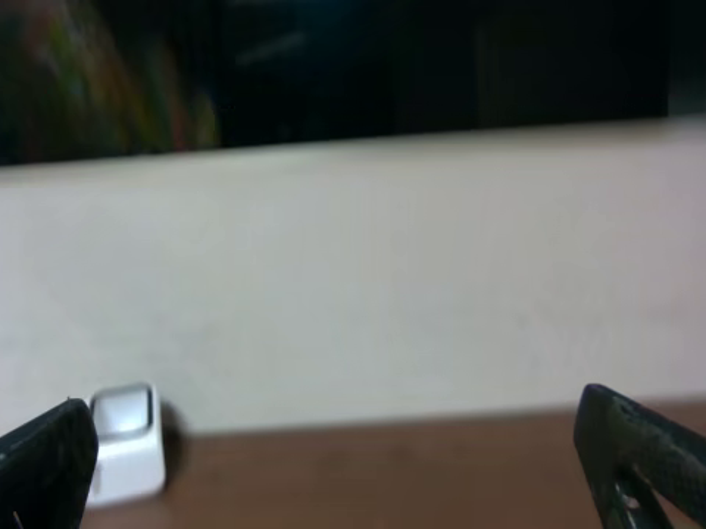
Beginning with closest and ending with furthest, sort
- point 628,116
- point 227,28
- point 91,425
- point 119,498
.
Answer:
point 91,425 < point 119,498 < point 227,28 < point 628,116

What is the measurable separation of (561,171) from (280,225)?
361 mm

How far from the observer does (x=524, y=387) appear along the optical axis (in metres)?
0.66

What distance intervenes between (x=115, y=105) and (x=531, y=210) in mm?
566

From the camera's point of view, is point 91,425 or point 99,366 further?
point 99,366

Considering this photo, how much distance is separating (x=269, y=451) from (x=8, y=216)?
45.2 centimetres

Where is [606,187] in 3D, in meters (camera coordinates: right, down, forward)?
(0.322, -0.098, 0.624)

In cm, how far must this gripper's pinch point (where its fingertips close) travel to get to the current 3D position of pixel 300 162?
52.6

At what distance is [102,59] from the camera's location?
0.61 meters

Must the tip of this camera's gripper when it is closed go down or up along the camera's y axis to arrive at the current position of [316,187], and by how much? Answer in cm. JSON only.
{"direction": "up", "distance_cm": 13.1}

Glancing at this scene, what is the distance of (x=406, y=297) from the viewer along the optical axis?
24.82 inches

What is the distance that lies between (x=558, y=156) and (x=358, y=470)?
1.508ft

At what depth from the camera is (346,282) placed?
622mm

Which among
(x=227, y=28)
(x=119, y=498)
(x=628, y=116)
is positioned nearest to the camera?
(x=119, y=498)

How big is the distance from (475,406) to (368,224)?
29.1cm

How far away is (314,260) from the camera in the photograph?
0.61 meters

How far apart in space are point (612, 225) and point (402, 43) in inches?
14.48

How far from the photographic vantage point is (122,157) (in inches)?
24.89

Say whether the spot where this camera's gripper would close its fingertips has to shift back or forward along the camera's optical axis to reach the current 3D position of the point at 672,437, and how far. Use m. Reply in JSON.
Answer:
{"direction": "back", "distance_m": 0.022}

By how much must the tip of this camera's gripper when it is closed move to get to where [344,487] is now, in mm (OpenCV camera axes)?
(-4, 218, 446)

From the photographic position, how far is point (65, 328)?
608 mm

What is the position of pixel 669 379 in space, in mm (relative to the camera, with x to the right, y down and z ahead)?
(435, 159, 678)

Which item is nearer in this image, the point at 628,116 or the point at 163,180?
the point at 163,180

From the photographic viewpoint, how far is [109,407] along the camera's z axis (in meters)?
0.56

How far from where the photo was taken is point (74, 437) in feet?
0.28

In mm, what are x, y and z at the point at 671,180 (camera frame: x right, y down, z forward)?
(405, -108, 628)

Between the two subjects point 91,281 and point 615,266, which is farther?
point 615,266
